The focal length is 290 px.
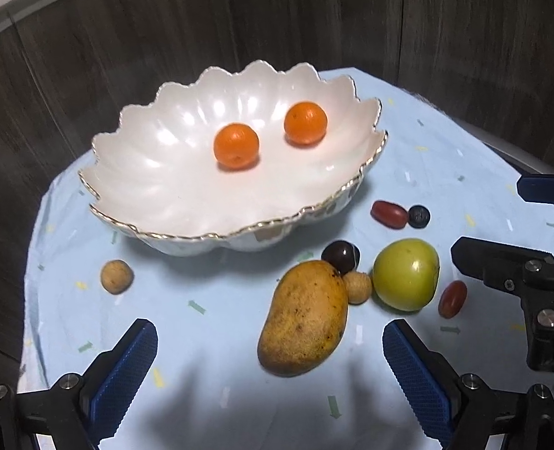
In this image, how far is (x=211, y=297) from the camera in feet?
0.666

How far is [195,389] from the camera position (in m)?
0.158

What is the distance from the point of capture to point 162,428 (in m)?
0.139

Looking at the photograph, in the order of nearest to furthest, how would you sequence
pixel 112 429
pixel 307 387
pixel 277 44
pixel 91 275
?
pixel 112 429 < pixel 307 387 < pixel 91 275 < pixel 277 44

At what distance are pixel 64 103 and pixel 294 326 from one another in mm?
471

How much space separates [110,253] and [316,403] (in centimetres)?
21.5

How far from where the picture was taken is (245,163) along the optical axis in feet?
0.901

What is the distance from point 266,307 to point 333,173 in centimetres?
13.7

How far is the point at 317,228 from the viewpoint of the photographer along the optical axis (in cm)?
23.7

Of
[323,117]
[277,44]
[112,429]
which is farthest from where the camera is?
[277,44]

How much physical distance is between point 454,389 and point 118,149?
32.9 cm

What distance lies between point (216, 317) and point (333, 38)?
0.523m

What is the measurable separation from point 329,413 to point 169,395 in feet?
0.340

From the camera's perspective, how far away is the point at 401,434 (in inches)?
4.99

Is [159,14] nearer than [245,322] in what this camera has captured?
No

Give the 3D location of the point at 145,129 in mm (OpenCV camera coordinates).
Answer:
(-153, -114, 300)

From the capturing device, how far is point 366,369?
159 mm

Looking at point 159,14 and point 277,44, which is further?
point 277,44

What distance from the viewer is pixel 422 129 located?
320mm

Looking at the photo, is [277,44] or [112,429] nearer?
[112,429]

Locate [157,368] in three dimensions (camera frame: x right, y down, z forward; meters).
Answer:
(-0.082, 0.098, 0.167)

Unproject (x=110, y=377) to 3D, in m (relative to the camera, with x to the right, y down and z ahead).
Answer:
(-0.050, 0.045, 0.066)

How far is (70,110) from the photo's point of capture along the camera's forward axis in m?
0.353
